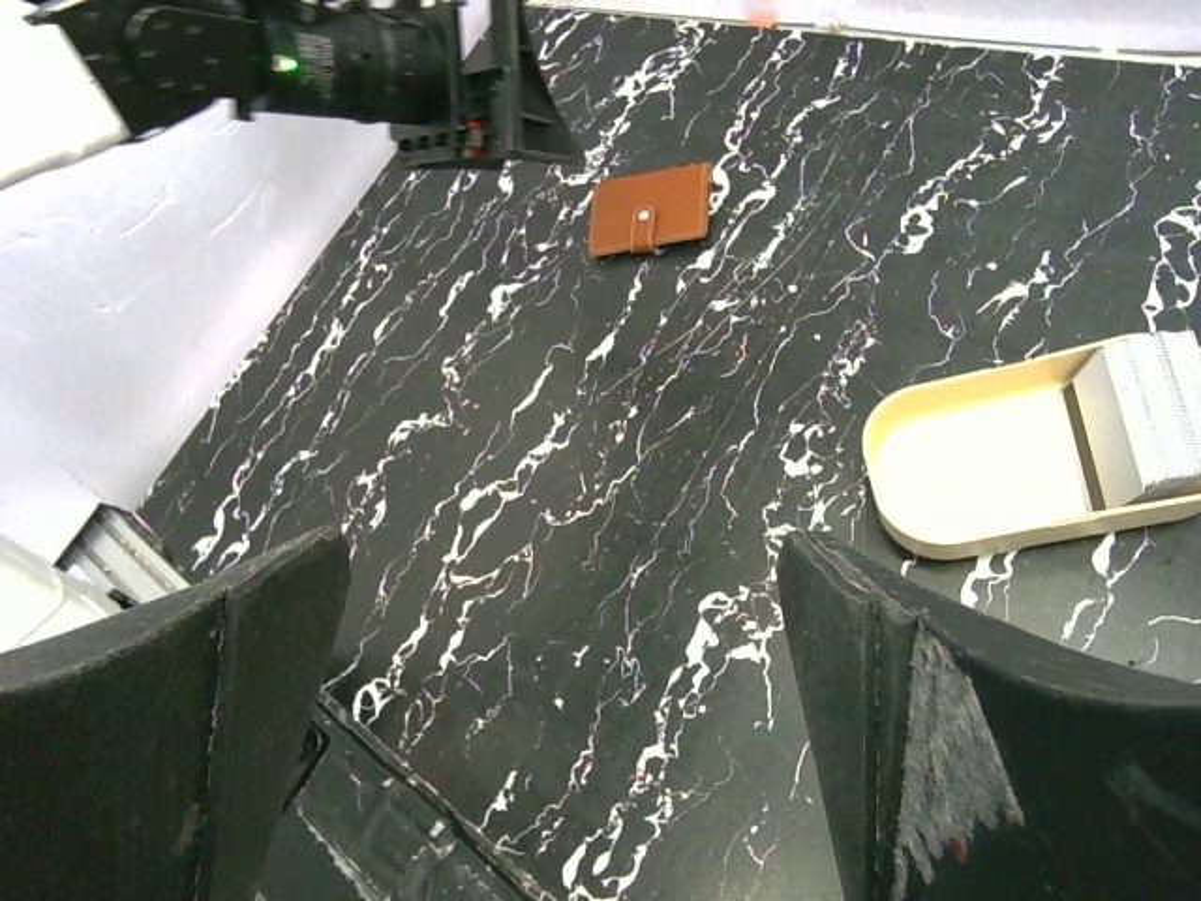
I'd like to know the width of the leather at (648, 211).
0.103m
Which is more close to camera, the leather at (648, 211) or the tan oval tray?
The tan oval tray
